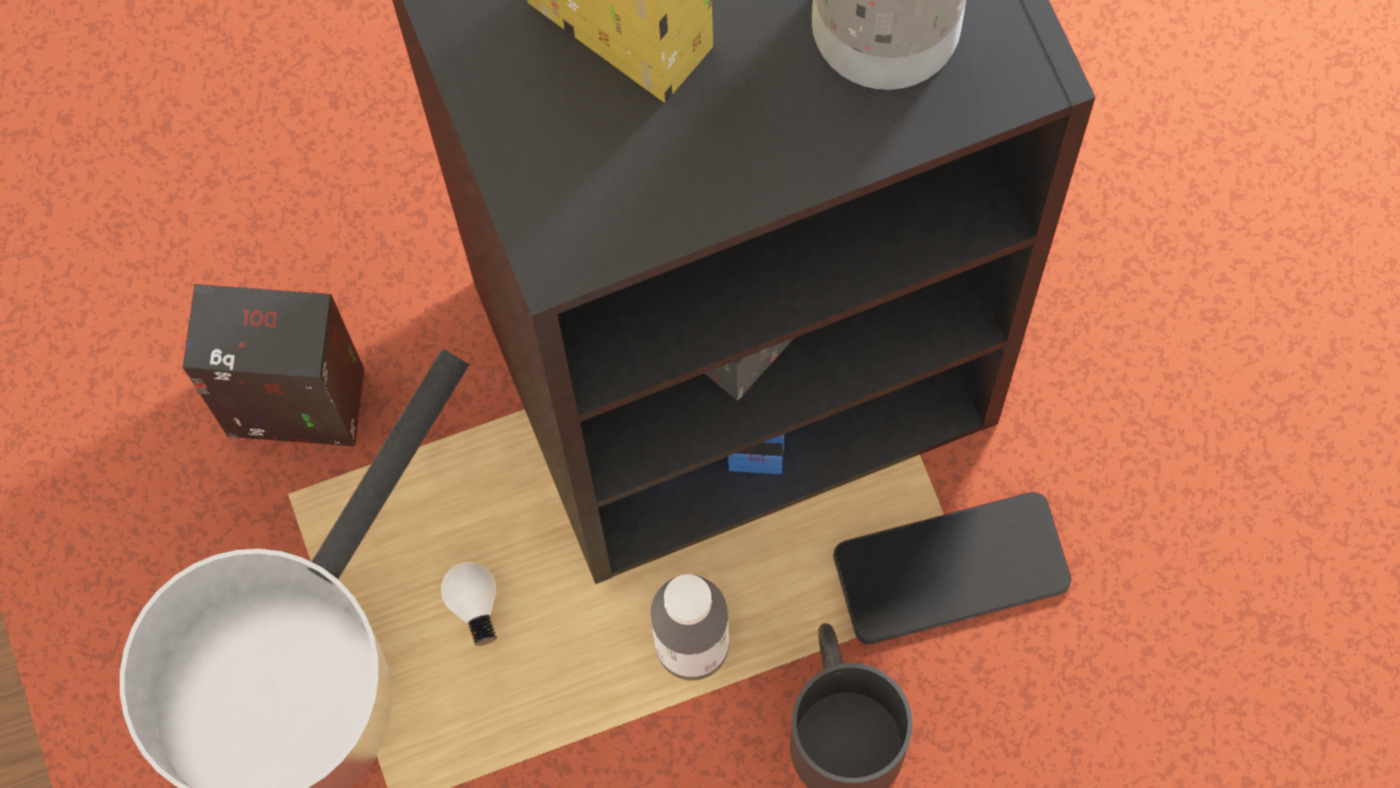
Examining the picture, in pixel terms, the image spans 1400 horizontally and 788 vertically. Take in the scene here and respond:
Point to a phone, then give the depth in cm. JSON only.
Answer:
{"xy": [951, 568], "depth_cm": 197.3}

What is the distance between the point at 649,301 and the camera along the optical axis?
5.305ft

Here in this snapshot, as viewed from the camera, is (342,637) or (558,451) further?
(342,637)

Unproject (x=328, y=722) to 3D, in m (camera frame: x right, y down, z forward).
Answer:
(-0.254, 0.225, 1.954)

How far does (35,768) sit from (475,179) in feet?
4.37

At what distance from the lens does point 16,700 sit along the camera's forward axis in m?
2.61

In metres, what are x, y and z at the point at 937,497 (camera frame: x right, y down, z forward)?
(0.166, 0.072, 1.997)

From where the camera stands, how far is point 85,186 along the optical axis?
2.08 m

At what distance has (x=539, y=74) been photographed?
144.7 centimetres

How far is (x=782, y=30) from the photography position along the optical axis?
4.764 feet

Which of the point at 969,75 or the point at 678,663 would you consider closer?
the point at 969,75

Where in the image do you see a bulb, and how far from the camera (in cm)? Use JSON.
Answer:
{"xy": [471, 598], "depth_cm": 194.6}

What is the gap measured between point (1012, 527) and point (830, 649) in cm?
17.8

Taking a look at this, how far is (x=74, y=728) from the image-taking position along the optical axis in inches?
77.22

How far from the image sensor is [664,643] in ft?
6.13

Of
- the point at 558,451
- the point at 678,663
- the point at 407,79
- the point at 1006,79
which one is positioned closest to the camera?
the point at 1006,79

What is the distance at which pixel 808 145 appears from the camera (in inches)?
56.45

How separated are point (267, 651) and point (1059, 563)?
1.803 ft

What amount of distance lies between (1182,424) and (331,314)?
601mm
